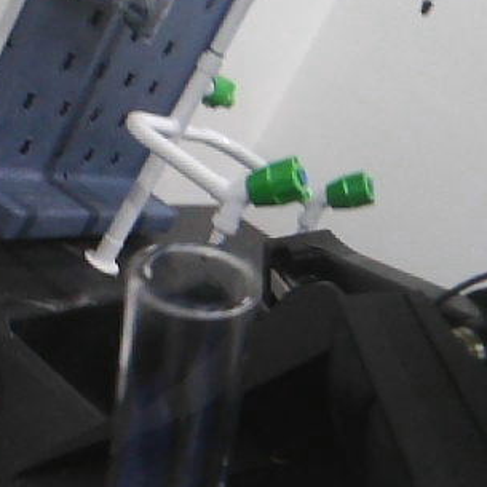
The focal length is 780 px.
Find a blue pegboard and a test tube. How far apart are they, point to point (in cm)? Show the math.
Blue pegboard: pixel (47, 160), depth ≈ 93.9 cm
Test tube: pixel (192, 292), depth ≈ 10.8 cm
Offset across the image ≈ 14.1 cm
Depth offset = 93.9 - 10.8 = 83.1 cm
Straight-line distance = √(offset across the image² + depth offset²) = √(14.1² + 83.1²) = 84.3 cm
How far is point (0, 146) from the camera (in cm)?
85.3
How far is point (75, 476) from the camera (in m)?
0.174
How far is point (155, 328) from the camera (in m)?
0.108
